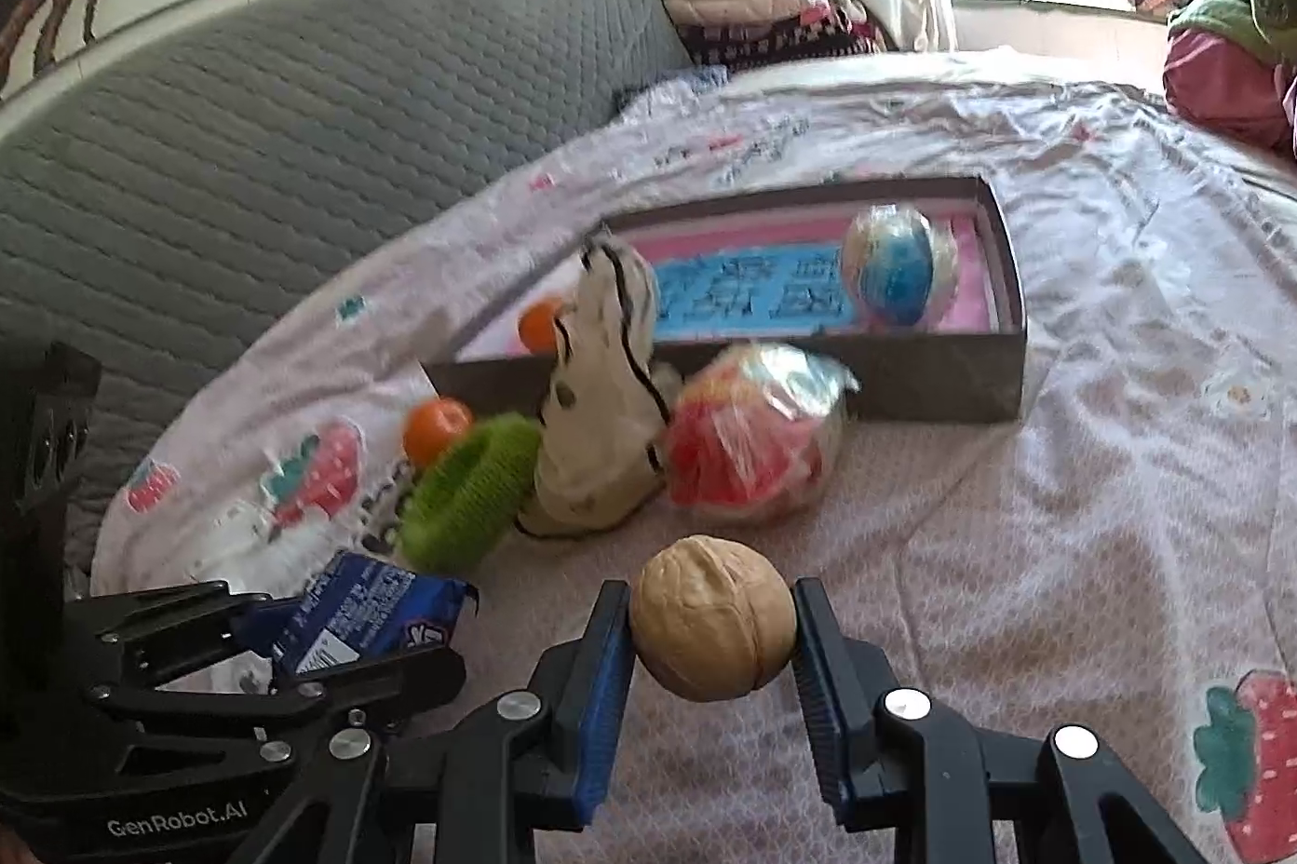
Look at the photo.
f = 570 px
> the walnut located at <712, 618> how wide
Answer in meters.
Approx. 0.031 m
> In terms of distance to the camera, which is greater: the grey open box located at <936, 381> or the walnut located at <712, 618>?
The grey open box
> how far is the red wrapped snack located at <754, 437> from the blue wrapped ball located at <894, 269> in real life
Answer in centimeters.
Approx. 10.9 cm
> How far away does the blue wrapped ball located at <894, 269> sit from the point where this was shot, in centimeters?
Approx. 21.1 cm
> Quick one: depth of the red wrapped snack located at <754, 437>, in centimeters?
Approx. 15.2 cm
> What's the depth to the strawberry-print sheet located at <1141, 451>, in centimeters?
Approx. 16.4 cm
